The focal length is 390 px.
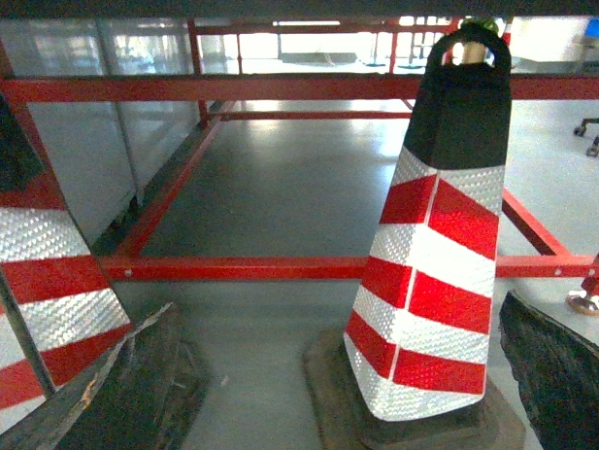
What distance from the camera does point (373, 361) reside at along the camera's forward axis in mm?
618

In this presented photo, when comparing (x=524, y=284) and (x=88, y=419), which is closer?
(x=88, y=419)

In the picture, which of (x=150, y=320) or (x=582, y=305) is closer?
(x=150, y=320)

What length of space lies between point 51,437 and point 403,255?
1.649ft

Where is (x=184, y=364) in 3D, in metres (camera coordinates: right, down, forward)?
(-0.220, 0.270, 0.753)

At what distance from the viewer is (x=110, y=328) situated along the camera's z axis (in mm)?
590

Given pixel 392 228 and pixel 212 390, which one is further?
pixel 212 390

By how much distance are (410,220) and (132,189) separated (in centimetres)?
106.5

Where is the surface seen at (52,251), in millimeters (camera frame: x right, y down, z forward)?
(-315, 34, 504)

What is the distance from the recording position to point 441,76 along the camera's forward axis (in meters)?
0.456

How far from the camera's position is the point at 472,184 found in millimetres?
475

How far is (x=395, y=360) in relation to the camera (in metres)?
0.574

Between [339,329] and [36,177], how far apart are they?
2.155ft

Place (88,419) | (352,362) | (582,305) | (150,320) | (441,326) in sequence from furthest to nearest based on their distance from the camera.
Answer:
1. (582,305)
2. (352,362)
3. (441,326)
4. (150,320)
5. (88,419)

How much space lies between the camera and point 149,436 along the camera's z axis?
8.1 centimetres

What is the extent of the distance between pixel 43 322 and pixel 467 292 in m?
0.560

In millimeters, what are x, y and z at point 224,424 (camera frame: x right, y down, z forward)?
(-137, 365, 712)

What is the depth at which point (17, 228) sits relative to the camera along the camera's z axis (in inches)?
18.21

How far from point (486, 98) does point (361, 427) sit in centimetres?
54.1

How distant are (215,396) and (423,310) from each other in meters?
0.459

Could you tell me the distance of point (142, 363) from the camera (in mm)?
78

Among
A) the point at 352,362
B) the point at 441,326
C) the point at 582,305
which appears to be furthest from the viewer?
the point at 582,305

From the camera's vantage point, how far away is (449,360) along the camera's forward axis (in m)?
0.589
